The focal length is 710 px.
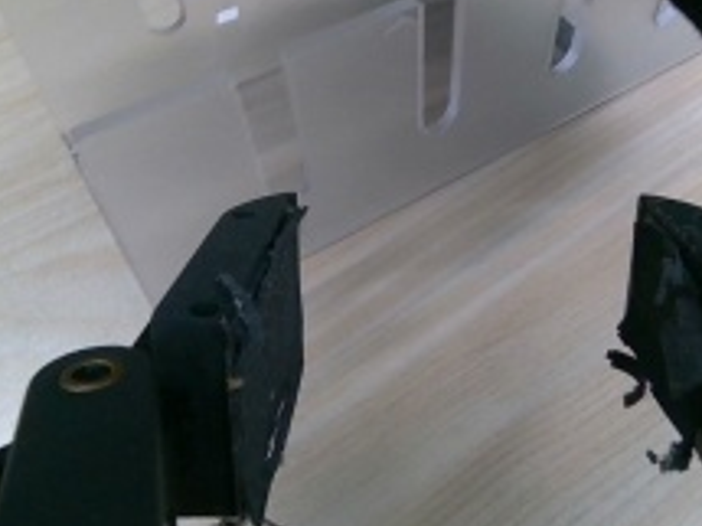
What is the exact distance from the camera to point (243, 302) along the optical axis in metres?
0.08

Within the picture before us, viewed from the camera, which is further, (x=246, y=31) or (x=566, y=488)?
(x=246, y=31)

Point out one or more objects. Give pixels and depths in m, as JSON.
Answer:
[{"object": "rack", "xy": [370, 70], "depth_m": 0.132}]

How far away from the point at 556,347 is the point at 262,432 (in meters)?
0.10

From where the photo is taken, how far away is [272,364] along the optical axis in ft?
0.29

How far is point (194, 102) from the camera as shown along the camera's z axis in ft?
0.38

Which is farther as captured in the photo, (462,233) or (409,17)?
(462,233)

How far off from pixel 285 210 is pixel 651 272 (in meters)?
0.05

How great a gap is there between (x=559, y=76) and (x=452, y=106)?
3.6 cm

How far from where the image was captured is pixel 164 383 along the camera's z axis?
0.248ft

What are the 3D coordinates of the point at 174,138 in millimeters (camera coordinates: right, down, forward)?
(-29, -20, 117)

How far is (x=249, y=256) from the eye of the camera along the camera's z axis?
0.09 m

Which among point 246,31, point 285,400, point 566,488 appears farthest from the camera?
point 246,31

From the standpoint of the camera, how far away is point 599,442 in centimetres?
15.4

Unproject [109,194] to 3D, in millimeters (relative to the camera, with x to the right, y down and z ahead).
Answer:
(-39, -11, 119)

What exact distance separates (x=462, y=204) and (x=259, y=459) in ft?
0.39

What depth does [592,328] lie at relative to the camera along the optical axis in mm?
169

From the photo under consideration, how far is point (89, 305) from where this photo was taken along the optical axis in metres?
0.18
